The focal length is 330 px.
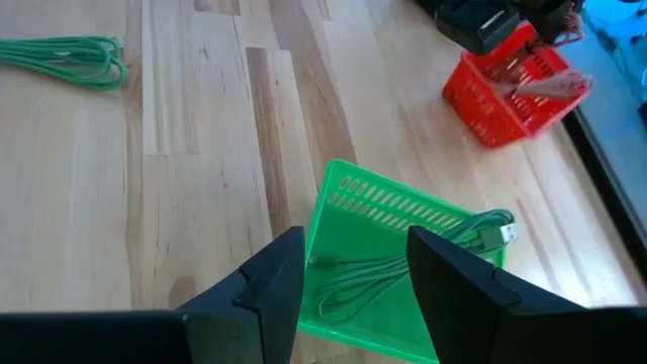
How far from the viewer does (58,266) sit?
199 millimetres

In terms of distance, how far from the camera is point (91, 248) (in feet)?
0.683

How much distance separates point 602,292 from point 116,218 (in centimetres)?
46.2

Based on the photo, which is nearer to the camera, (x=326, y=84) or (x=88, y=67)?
(x=88, y=67)

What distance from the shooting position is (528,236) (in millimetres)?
342

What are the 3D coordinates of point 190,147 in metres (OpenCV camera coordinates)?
(-0.109, -0.028, 0.256)

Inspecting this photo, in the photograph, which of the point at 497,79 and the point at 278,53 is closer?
the point at 278,53

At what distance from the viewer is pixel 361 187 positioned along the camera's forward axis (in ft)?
0.798

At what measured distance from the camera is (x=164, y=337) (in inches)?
1.39

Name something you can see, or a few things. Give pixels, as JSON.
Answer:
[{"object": "green USB cable", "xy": [404, 267]}]

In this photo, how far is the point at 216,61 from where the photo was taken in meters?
0.295

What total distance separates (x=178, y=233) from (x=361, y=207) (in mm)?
138

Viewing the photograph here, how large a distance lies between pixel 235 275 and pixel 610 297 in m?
0.436

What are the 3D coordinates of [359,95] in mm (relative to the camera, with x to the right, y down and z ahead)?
(31, -90, 337)

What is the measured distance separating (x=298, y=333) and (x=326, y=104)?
0.665 ft

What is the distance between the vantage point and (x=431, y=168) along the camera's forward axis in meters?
0.332

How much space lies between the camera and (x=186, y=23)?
0.983 ft
